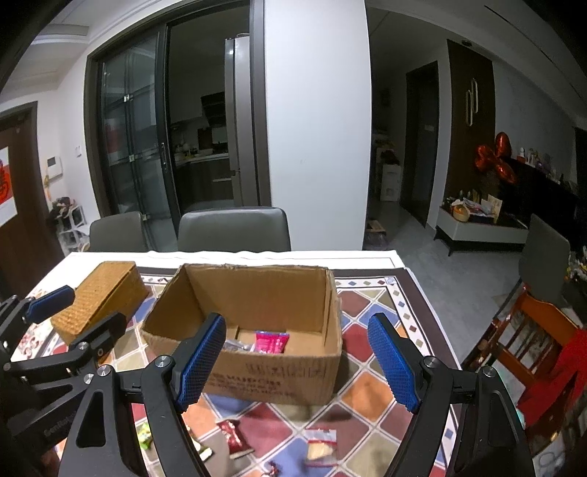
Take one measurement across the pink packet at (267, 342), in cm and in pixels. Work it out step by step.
True size ≈ 5.1 cm
Edge pixels: (255, 341), (286, 344)
Apparent size = √((286 − 255)² + (344 − 341)²) = 31 px
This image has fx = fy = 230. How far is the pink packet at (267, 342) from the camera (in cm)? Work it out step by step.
Distance = focal length × true size ÷ apparent size = 230 × 5.1 ÷ 31 = 37.8 cm
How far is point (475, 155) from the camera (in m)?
1.68
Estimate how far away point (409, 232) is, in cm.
241.2
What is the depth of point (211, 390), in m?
0.27
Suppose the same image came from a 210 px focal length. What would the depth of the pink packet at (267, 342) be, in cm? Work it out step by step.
Distance = focal length × true size ÷ apparent size = 210 × 5.1 ÷ 31 = 34.5 cm
